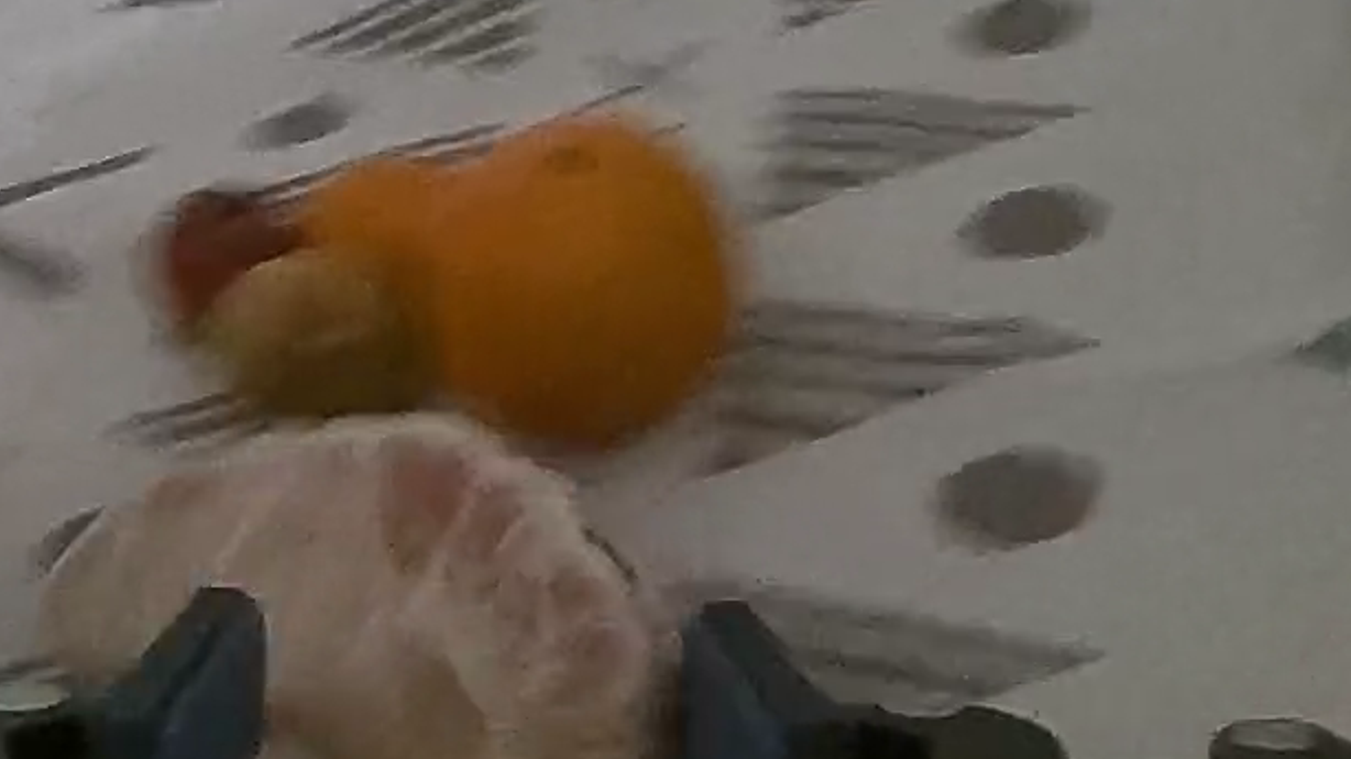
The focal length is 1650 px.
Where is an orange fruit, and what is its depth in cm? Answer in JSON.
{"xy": [588, 267], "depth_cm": 19.6}
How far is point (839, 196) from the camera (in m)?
0.233
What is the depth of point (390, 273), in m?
0.226
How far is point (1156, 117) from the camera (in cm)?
21.9
